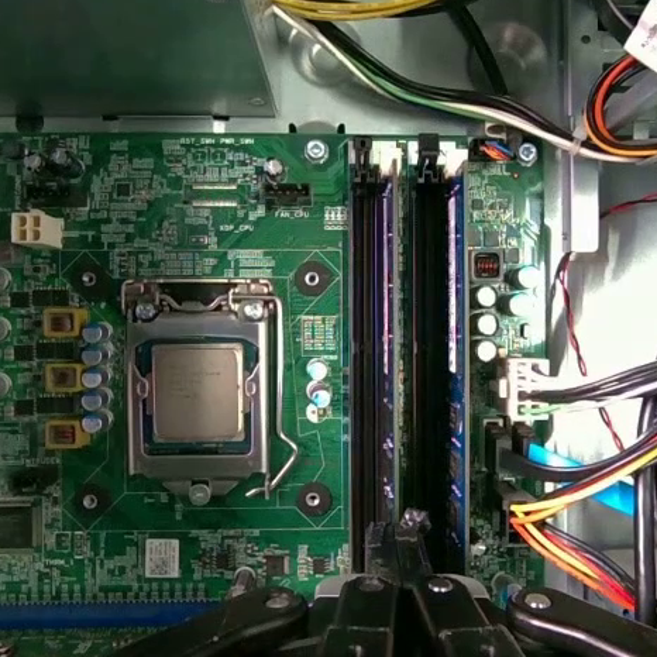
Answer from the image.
How broad is the processor socket? (Unit: centimeters) Roughly is fine. Digits only. -> 3
How far back from the lens is the processor socket? (Unit: centimeters) Roughly is fine. Digits only. -> 18
What's the range from the camera to the green circuit board? (Unit: centimeters) Roughly is fine. Digits only. -> 19
